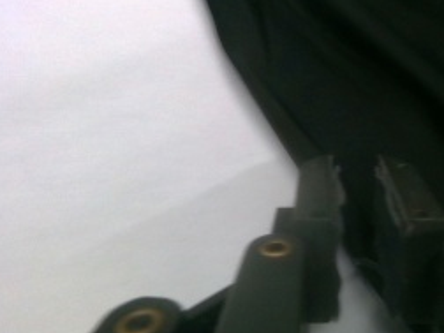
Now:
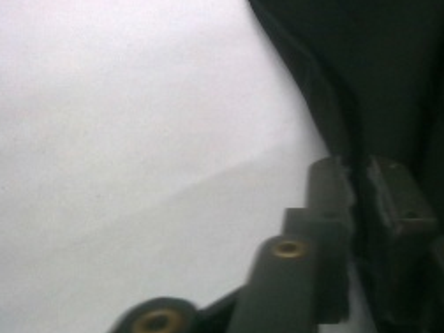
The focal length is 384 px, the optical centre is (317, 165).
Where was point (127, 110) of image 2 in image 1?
[15, 277]
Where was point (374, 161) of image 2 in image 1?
on the gripper
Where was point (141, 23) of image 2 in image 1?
[51, 137]
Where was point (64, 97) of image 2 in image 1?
out of view
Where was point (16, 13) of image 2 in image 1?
out of view
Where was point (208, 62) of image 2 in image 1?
[138, 191]
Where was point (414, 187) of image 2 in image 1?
on the gripper
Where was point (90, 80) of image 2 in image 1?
out of view
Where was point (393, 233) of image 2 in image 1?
on the gripper
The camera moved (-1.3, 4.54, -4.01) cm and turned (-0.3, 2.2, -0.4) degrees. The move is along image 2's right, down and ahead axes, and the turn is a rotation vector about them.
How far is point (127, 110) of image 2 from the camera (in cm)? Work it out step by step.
Match in image 1: (15, 277)
Lens distortion: small
Corrected for the turn = (15, 277) rotated by (0.3, -2.2, 0.4) degrees = (-10, 276)
Disparity in y = 276 − 110 = 166 px
Pixels from centre = 276 − 165 = 111 px
Depth = (focal length × move down − pixels from centre × move ahead) ÷ disparity = (384 × 4.54 − 111 × (-4.01)) ÷ 166 = (1743.36 − (-445.11)) ÷ 166 = 2188.47 ÷ 166 = 13.2 cm
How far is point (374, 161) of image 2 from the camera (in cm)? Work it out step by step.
Match in image 1: it moves with the camera, so can't triangulate
Depth by eye ≈ 9.9 cm
